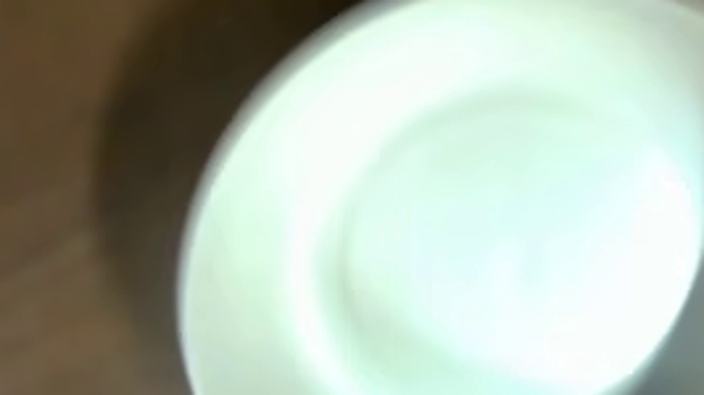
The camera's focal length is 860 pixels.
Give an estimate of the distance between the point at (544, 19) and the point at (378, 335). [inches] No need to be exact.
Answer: 5
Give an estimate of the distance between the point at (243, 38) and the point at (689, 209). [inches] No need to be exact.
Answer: 6
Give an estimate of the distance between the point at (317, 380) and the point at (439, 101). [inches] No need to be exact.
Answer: 4
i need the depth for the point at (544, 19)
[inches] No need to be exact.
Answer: 10
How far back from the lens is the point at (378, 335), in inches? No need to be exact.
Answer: 12
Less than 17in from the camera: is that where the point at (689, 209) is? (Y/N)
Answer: Y.
